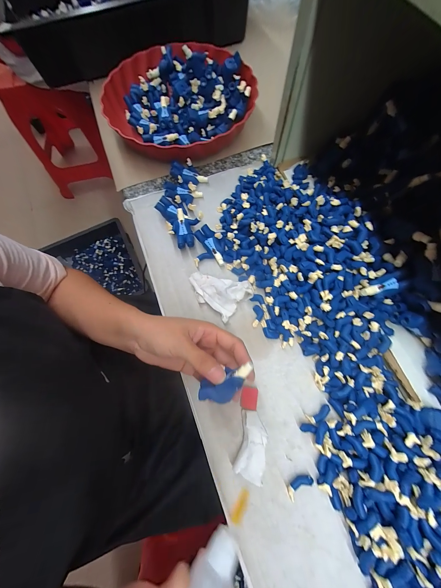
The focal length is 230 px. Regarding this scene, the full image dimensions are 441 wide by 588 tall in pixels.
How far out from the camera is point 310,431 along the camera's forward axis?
0.802 feet

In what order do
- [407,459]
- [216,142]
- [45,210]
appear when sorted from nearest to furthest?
[407,459] → [216,142] → [45,210]

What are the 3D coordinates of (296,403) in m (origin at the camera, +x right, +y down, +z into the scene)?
(0.087, 0.125, 0.259)

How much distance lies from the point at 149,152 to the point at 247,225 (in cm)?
19.6

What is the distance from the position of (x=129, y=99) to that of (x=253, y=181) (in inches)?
10.57

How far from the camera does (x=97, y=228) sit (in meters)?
1.111

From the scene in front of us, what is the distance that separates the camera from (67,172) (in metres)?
1.185

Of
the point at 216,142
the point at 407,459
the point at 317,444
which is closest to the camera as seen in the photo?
the point at 407,459

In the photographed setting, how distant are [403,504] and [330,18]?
449mm

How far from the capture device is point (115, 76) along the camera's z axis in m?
0.379

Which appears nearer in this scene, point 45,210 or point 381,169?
point 381,169

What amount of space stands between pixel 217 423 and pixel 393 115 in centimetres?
41.8

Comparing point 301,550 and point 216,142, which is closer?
point 301,550

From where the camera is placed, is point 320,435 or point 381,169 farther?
point 381,169

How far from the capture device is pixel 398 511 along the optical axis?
0.649 feet

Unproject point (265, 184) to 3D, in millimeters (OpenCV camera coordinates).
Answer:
(66, -163, 337)

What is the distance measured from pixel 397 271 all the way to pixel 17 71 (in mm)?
1301

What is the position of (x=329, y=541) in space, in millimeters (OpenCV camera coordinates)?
(105, 238, 218)

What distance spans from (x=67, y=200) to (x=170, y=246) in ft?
4.312

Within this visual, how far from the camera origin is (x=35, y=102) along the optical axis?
37.49 inches

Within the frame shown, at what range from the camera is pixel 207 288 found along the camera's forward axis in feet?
0.964

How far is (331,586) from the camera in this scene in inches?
8.21

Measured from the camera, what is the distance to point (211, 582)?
11.9 cm
